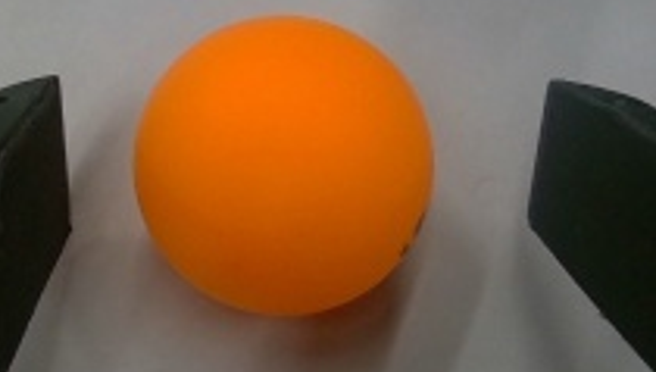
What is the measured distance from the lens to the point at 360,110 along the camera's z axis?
0.081 m

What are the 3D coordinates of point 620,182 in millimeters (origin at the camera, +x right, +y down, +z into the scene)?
(34, -1, 85)

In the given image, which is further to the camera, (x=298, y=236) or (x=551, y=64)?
(x=551, y=64)

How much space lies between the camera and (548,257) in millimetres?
119

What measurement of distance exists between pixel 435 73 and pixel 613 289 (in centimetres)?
5.7

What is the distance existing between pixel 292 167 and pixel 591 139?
38 mm

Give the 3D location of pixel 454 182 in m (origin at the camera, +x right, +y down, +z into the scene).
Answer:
(0.021, -0.001, 0.121)

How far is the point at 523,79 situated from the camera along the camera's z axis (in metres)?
0.135

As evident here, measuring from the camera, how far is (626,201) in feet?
0.275

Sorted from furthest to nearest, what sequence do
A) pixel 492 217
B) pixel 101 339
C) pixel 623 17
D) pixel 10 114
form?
1. pixel 623 17
2. pixel 492 217
3. pixel 101 339
4. pixel 10 114

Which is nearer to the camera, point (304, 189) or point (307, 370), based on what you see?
point (304, 189)

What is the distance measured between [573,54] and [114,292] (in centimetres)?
9.9

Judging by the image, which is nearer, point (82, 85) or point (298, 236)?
point (298, 236)

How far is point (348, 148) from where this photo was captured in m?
0.079

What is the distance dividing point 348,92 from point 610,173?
3.3 centimetres

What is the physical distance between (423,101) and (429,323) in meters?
0.041

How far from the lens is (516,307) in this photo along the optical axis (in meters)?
0.114

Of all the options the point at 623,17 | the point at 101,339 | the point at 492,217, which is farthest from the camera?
the point at 623,17

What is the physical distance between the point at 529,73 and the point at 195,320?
0.260 ft

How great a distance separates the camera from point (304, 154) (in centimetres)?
7.7

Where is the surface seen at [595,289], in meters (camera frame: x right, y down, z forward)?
(0.032, 0.012, 0.090)

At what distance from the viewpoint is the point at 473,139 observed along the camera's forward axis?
0.126m

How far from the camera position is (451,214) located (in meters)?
0.119
